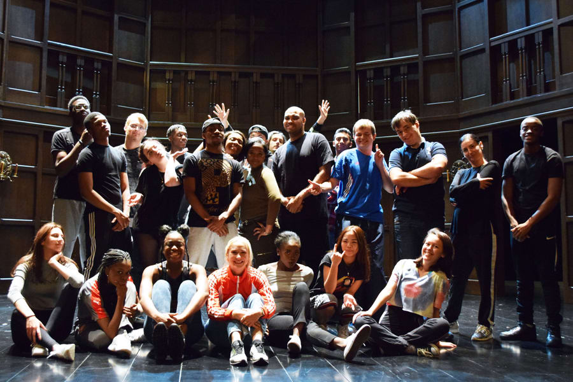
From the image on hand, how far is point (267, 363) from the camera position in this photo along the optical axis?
2701mm

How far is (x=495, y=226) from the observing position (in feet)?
11.4

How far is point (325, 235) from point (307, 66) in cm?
404

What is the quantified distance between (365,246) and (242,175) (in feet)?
3.28

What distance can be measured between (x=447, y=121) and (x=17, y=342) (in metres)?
5.36

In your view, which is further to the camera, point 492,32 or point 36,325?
point 492,32

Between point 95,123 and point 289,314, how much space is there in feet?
6.17

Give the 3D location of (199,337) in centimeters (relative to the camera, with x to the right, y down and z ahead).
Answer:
(-52, 88, 307)

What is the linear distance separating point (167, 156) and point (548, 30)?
4.43 m

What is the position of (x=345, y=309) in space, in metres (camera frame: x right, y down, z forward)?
(0.38, 0.76, 3.28)

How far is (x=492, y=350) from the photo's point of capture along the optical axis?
10.1 feet

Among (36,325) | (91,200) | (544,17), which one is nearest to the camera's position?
(36,325)

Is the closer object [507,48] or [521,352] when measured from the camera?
[521,352]

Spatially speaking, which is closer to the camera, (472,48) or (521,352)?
(521,352)

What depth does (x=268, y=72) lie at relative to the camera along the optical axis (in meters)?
7.05

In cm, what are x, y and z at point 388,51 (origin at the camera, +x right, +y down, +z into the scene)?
(137, -188, 686)

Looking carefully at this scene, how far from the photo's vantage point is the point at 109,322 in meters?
3.03

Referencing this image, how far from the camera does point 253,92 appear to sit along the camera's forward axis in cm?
702

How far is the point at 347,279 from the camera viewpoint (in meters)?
3.41

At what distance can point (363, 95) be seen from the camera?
23.0ft

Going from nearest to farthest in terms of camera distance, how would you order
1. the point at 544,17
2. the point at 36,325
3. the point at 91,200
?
1. the point at 36,325
2. the point at 91,200
3. the point at 544,17

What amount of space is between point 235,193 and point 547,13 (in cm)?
431

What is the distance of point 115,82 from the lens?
6590 millimetres
